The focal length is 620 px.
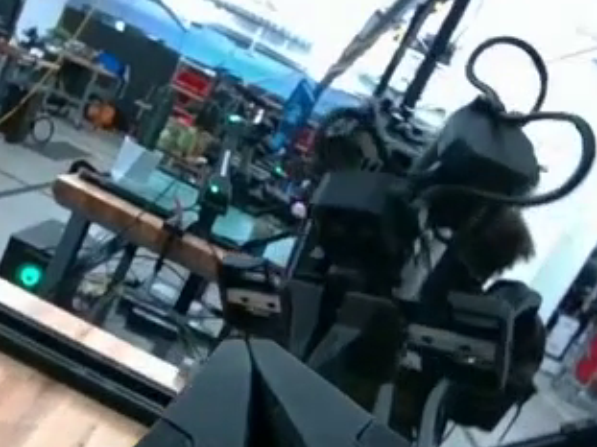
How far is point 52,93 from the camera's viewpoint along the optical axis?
212.12 inches

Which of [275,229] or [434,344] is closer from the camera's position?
[434,344]

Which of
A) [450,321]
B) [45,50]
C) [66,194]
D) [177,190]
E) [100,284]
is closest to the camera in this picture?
[450,321]

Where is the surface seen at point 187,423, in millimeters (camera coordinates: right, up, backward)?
(-13, -23, -70)

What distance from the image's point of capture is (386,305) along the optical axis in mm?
362

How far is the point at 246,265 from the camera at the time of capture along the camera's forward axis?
417 millimetres

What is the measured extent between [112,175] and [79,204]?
303 millimetres

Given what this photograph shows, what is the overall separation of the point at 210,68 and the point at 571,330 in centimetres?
369.2

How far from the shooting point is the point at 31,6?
5.279 metres

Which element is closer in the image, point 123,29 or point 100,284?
point 100,284

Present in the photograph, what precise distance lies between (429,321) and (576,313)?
5459 millimetres

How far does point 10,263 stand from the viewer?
2.068m

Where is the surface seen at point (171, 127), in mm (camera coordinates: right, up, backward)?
(-460, 346, -2222)

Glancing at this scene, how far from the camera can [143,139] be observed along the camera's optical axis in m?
2.073

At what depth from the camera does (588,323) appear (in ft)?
17.584

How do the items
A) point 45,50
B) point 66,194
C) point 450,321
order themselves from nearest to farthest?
1. point 450,321
2. point 66,194
3. point 45,50

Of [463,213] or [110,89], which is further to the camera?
[110,89]

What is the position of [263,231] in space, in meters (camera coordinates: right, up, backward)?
(-0.122, -0.026, -2.101)

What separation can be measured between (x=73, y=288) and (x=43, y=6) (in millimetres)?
4199

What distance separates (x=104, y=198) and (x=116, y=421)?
1.161 meters

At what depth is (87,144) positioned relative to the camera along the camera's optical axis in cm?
556.7

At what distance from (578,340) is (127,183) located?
4.541 metres

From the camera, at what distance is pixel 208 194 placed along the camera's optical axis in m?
1.885
